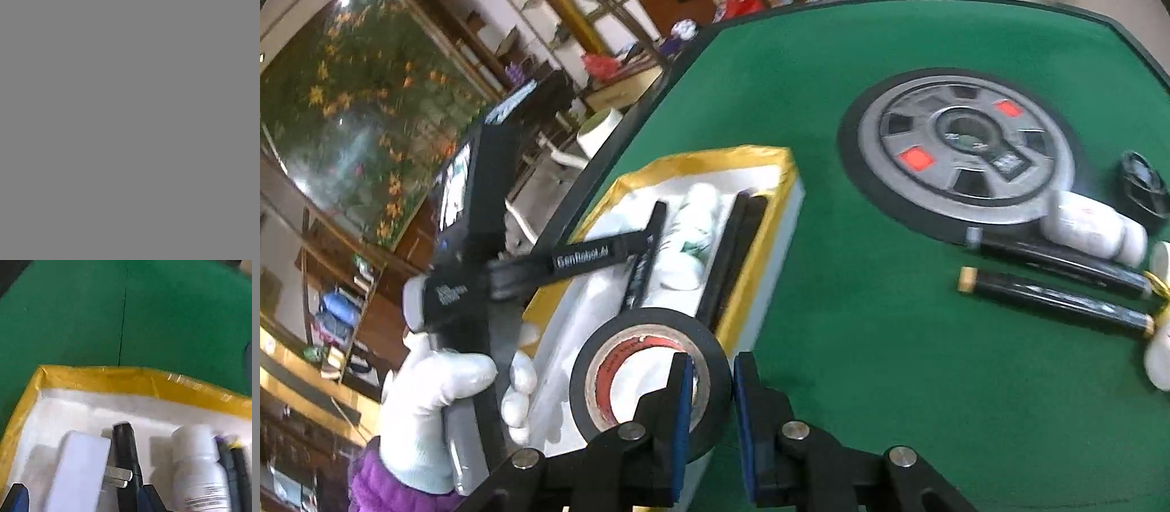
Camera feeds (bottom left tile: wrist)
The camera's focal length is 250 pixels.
<question>From this vantage point, how far off is the white plug near (79, 481) (millimetres)?</question>
<answer>102mm</answer>
<question>Say which is more distant from the camera: the spot at (116, 282) or the spot at (183, 476).</question>
<answer>the spot at (116, 282)</answer>
<question>Is the distance from the camera to the long black bar near (129, 509) smaller than the distance from the camera to the spot at (95, 371)?</question>
<answer>yes</answer>
<question>What's the z-distance of the spot at (37, 477) from the camera (millimetres)?</question>
<answer>119mm</answer>
<question>How far is the long black bar near (129, 509) to the bottle near (202, 481) (millimetres)?</question>
<answer>46mm</answer>
<question>distance from camera to the bottle near (202, 481) (millimetres)?</question>
<answer>132mm</answer>
<question>what is distance of the spot at (163, 452) to the camera
Measure in millimetres.</question>
<answer>154mm</answer>
<question>the depth at the spot at (194, 376) (millimetres)?</question>
<answer>229mm</answer>
